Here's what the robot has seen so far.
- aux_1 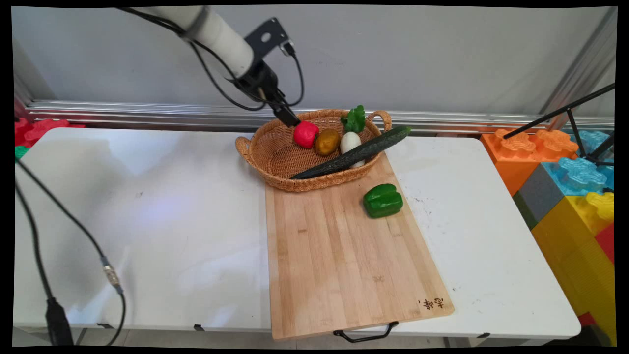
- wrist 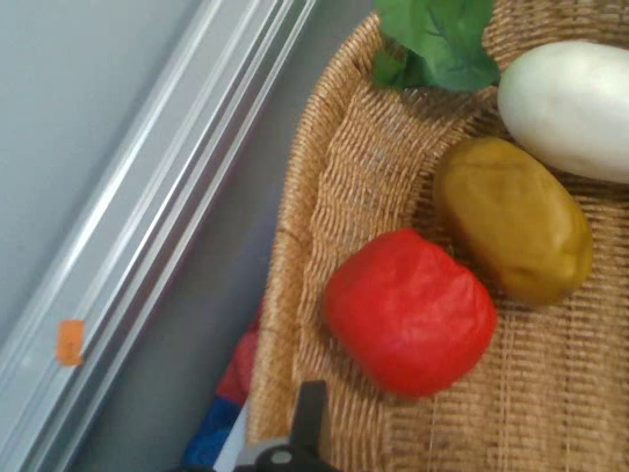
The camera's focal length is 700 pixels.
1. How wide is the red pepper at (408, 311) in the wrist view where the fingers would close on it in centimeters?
6.3 centimetres
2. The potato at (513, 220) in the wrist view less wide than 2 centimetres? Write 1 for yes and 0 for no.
0
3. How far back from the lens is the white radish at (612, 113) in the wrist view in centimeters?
31.2 centimetres
